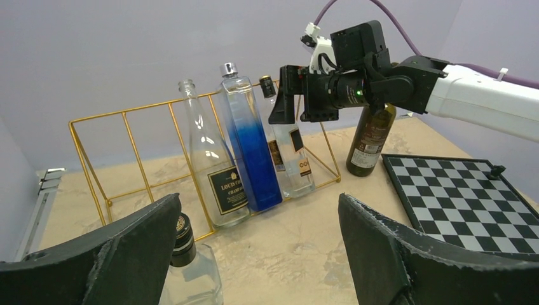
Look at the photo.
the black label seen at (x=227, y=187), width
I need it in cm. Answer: 5.8
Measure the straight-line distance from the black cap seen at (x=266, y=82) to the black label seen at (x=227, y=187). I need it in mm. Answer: 254
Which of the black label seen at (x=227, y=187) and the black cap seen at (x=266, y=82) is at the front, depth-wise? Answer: black label
